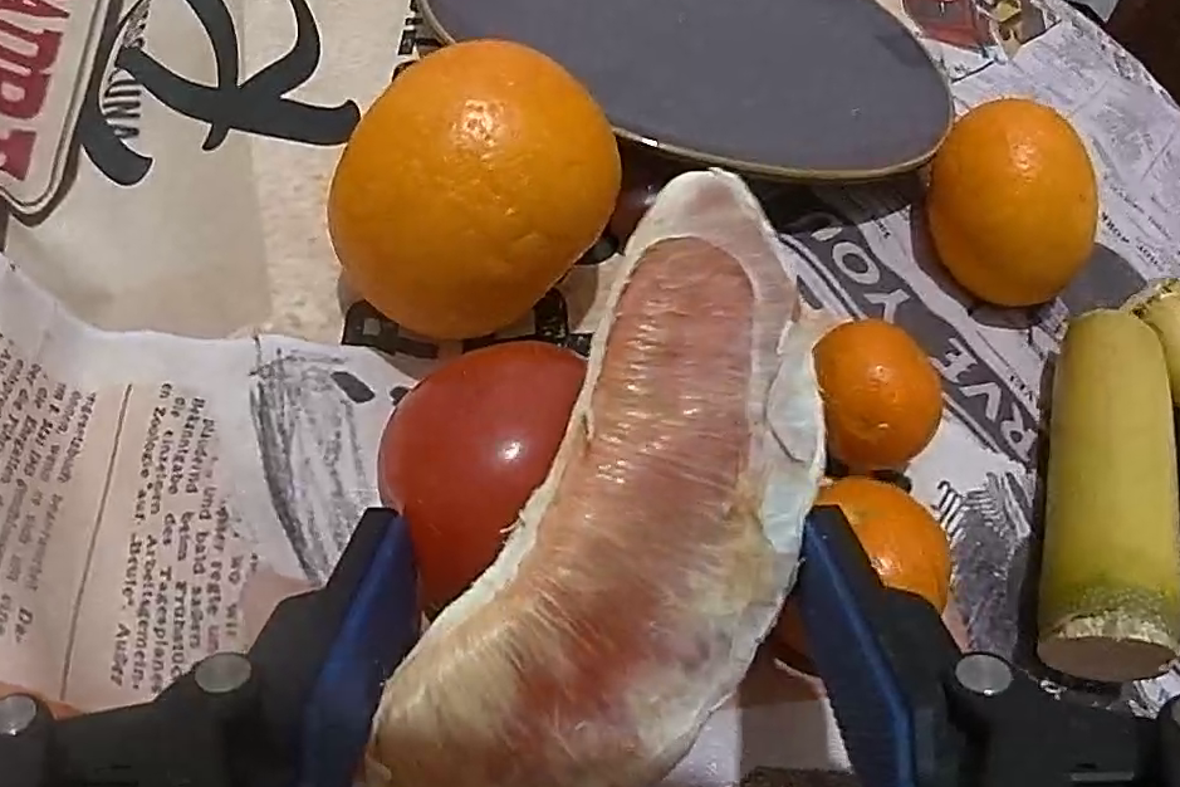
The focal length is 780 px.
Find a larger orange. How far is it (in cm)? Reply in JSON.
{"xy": [476, 180], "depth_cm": 14.0}
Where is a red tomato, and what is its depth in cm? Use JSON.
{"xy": [469, 441], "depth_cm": 11.6}
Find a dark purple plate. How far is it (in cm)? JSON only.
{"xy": [714, 44], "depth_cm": 26.9}
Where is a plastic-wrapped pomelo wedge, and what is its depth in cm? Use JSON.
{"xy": [574, 674], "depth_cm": 9.0}
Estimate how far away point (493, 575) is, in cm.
9.7
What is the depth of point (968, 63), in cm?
31.2
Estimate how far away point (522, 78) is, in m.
0.150
